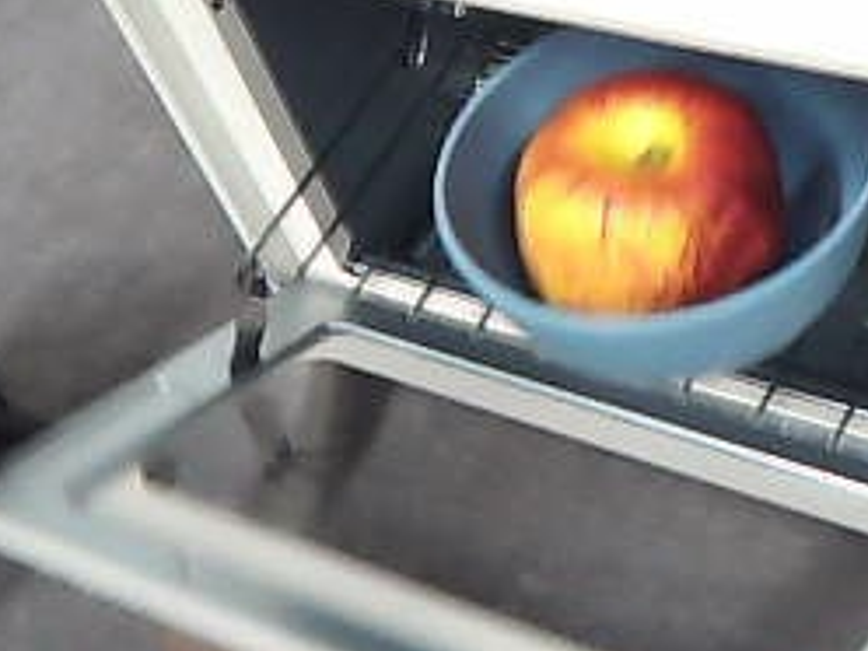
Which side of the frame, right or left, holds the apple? right
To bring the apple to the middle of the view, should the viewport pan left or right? right
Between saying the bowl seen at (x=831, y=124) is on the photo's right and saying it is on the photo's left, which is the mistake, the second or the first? the second
